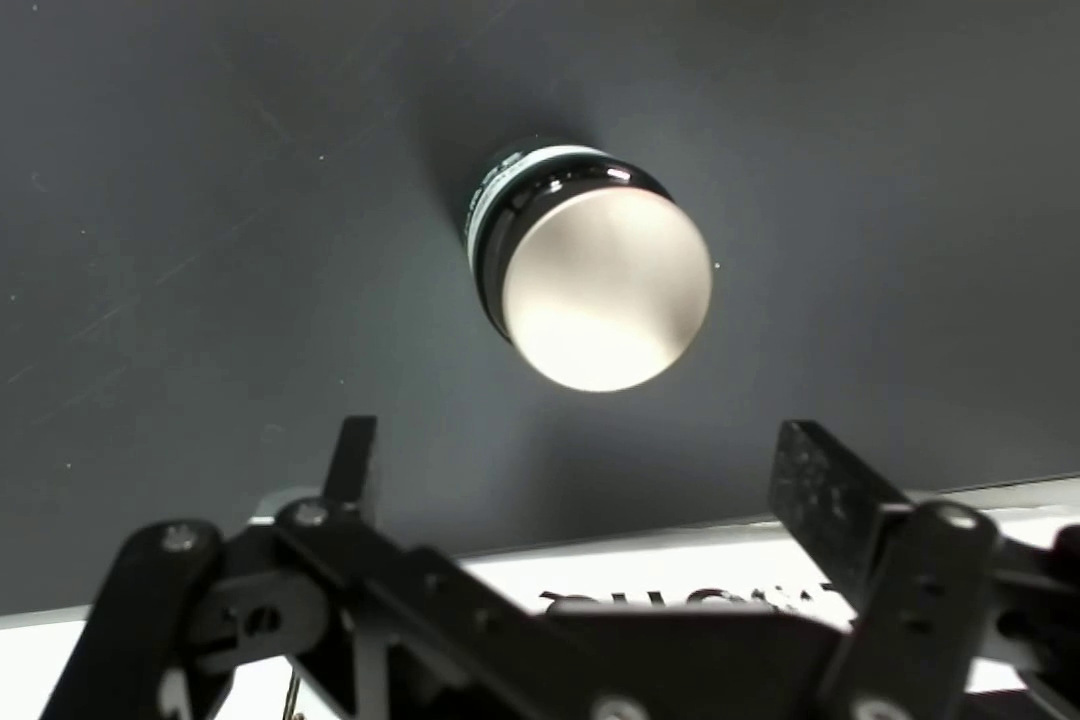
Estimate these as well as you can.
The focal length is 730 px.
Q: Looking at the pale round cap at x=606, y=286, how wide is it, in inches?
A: 2.1
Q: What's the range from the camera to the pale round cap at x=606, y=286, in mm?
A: 186
